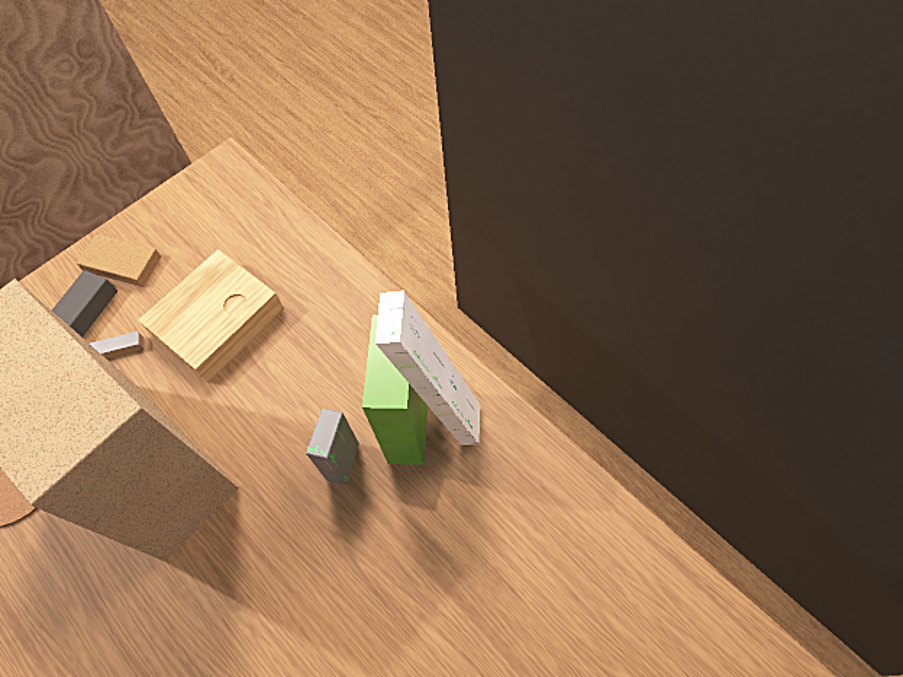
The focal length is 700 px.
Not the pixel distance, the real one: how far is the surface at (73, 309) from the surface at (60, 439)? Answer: 31.0 centimetres
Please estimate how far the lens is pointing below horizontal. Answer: 63 degrees
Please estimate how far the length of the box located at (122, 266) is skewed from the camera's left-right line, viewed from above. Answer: 18 degrees
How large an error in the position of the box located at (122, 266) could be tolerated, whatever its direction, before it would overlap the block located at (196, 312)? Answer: 5.4 centimetres
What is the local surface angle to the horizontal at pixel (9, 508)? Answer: 0 degrees
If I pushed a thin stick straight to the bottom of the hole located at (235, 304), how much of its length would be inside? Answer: 0.4 centimetres
